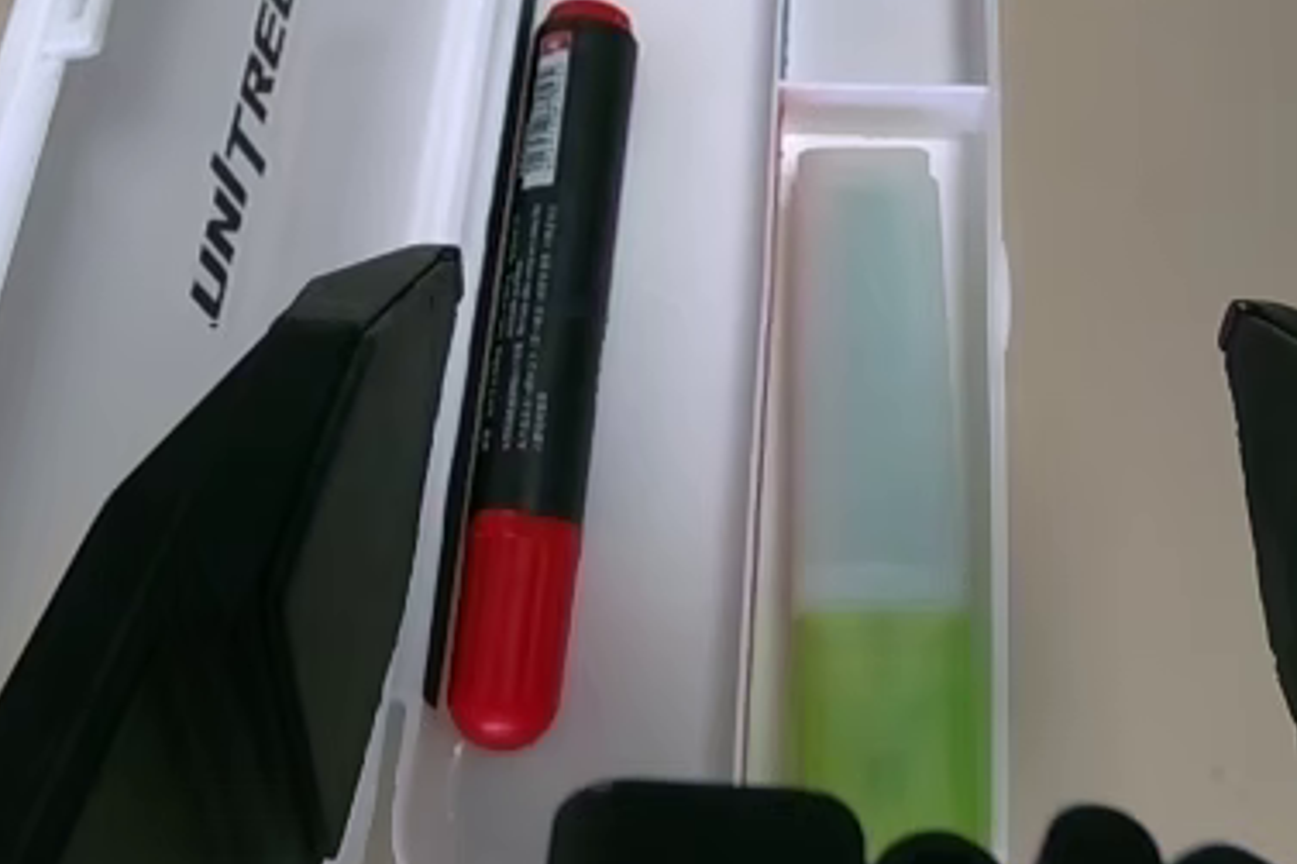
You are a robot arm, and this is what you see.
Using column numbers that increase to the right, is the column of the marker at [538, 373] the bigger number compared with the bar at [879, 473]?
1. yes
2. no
2.

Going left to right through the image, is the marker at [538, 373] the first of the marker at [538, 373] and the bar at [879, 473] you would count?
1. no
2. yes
2.

